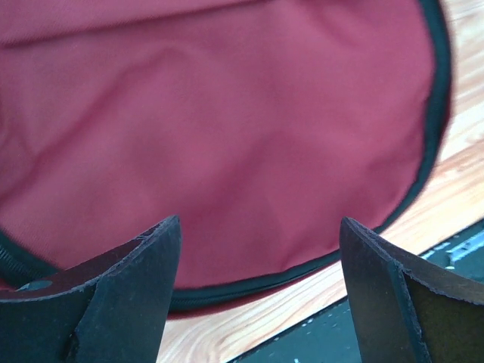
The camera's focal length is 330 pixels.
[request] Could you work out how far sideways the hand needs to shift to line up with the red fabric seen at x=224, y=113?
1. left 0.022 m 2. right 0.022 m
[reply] 1.
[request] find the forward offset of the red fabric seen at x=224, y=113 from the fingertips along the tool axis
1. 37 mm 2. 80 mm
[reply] 2.
